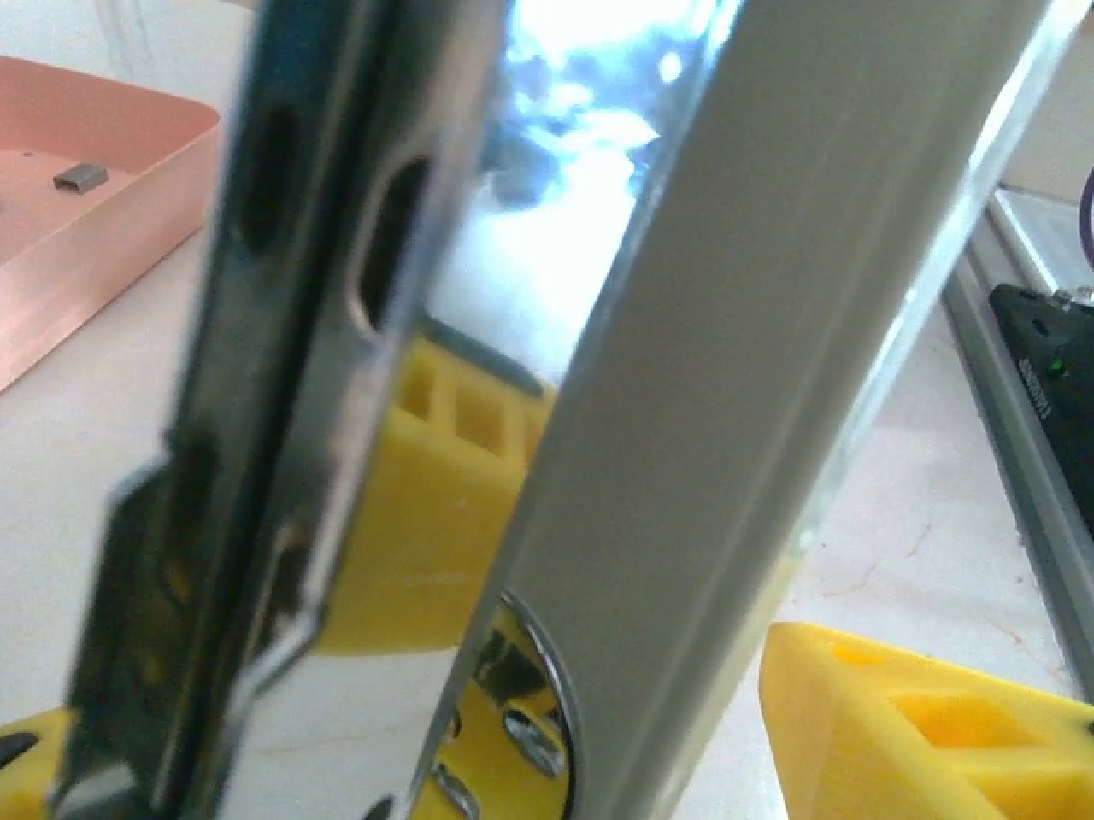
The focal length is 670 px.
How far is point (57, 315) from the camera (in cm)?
23.4
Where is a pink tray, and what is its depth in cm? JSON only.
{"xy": [129, 241], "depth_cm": 26.0}
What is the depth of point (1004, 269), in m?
0.430
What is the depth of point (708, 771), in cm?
17.2
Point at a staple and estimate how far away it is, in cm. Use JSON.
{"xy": [82, 176], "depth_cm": 31.5}
